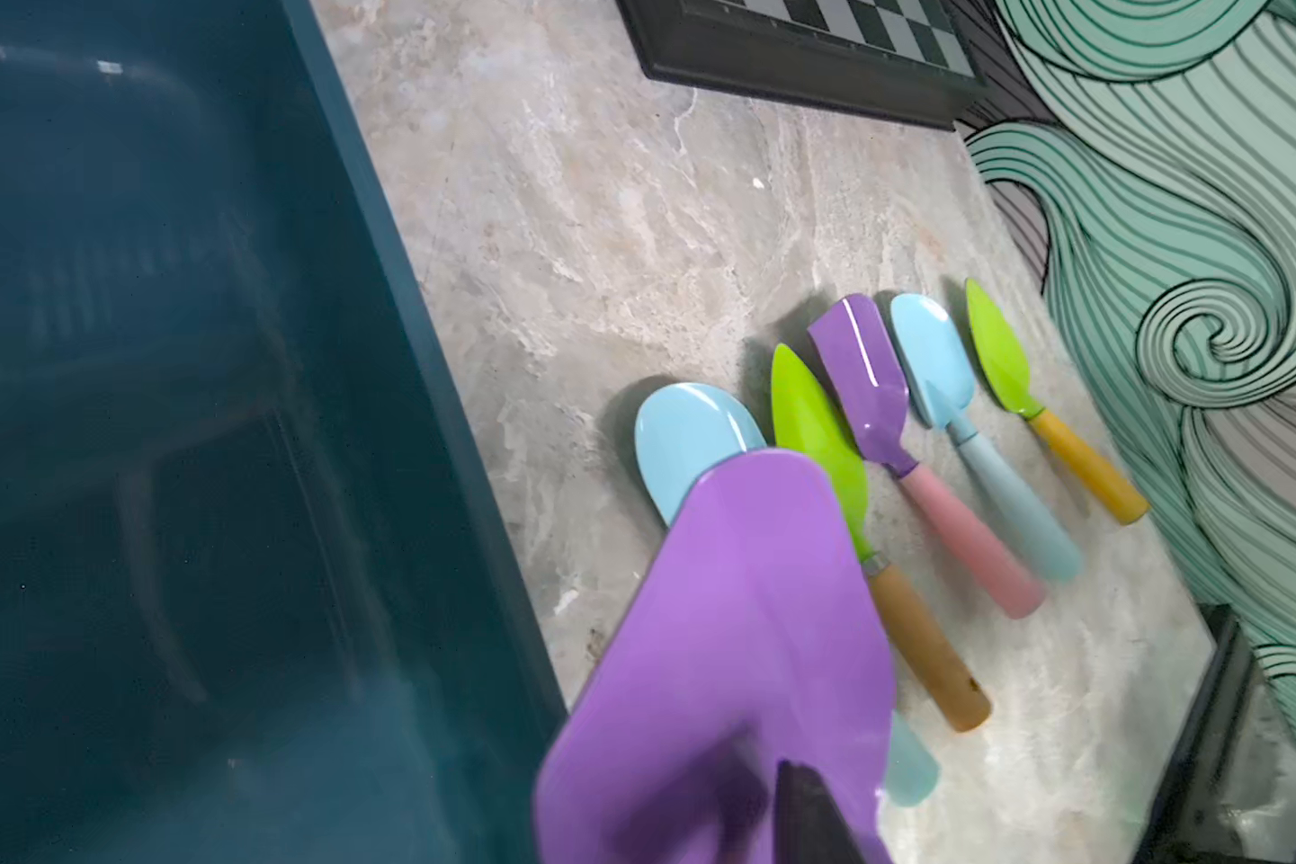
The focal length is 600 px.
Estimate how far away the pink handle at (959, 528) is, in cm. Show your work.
Real size ≈ 9.9 cm
Edge pixels: (909, 473), (1033, 610)
Size in pixels = √((1033 - 909)² + (610 - 473)²) = 185 px
Depth = focal length × real size / size in pixels = 600 × 9.9 / 185 = 32.1 cm
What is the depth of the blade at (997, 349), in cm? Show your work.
Real size ≈ 10.7 cm
Edge pixels: (966, 282), (1028, 416)
Size in pixels = √((1028 - 966)² + (416 - 282)²) = 148 px
Depth = focal length × real size / size in pixels = 600 × 10.7 / 148 = 43.4 cm
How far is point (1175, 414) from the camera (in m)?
0.57
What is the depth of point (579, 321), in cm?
26.5
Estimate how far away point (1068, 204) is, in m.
0.59
